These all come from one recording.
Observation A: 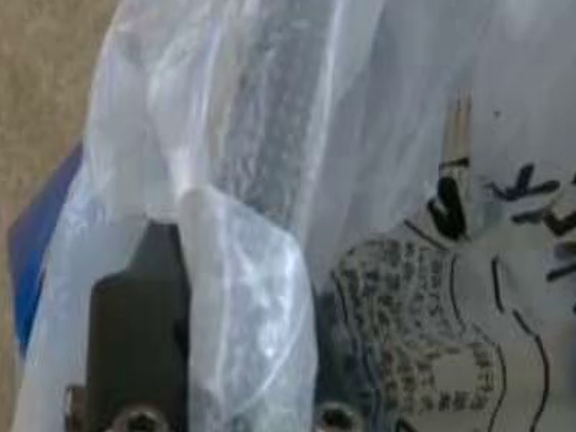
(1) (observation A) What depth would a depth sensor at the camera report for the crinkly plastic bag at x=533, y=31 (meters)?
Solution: 0.218
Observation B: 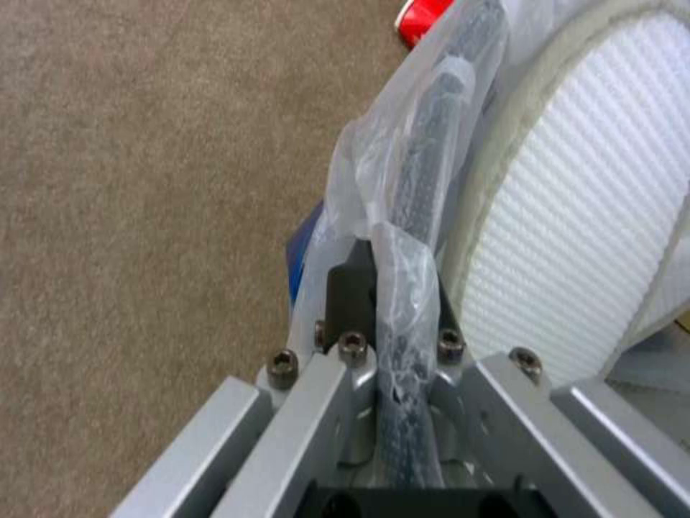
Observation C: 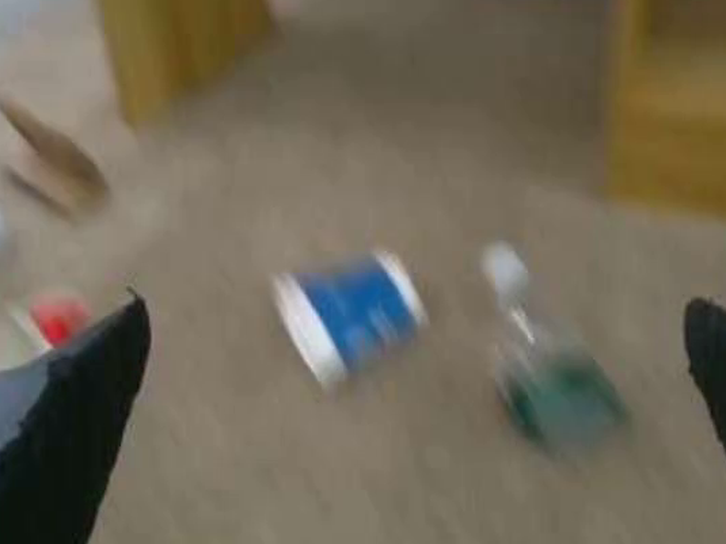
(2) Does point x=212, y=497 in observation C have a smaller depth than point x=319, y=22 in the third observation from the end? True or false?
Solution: false
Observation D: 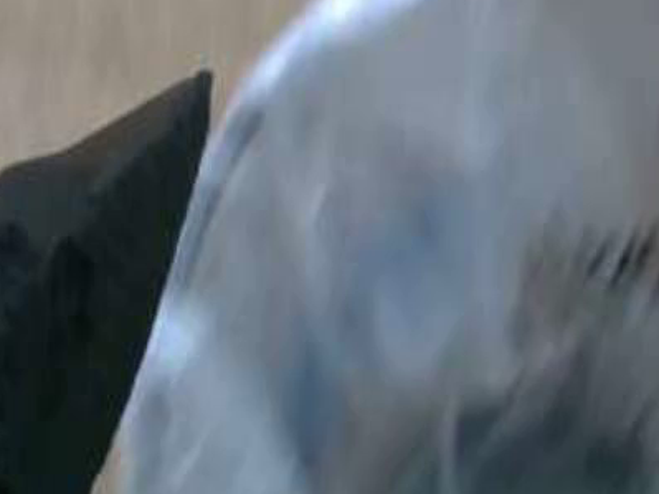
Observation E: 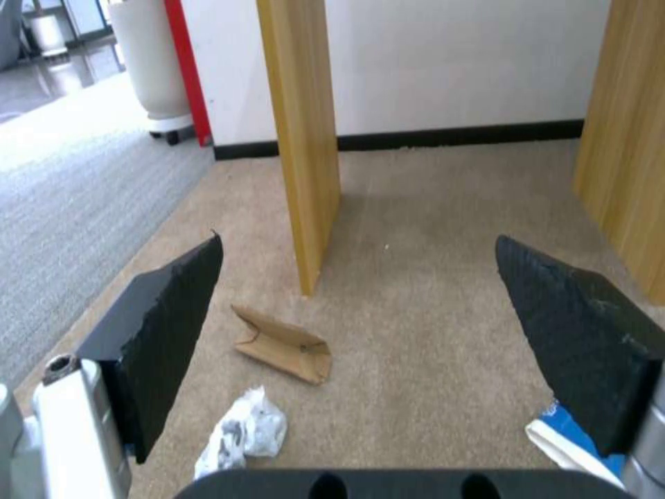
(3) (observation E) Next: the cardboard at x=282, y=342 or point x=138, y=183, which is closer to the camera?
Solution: cardboard at x=282, y=342
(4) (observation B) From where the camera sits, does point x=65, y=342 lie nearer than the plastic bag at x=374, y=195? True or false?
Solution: false
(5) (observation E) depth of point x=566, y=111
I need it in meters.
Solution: 1.081
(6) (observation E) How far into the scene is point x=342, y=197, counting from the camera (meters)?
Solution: 1.038
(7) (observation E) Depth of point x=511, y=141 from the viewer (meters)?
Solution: 1.143
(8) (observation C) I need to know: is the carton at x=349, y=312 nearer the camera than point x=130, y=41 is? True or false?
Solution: true
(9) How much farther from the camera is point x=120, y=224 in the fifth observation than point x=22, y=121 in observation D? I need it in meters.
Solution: 0.551
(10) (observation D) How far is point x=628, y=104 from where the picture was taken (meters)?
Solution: 0.312
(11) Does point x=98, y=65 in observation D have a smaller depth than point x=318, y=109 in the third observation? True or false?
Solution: true
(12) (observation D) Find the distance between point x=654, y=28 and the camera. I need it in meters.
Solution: 0.291
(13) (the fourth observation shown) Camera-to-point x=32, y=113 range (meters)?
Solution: 0.593
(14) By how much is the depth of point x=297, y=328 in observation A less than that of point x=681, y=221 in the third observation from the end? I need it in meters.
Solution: 0.565
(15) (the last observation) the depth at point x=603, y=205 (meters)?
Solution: 0.767
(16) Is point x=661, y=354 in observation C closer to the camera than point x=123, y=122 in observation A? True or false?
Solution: false
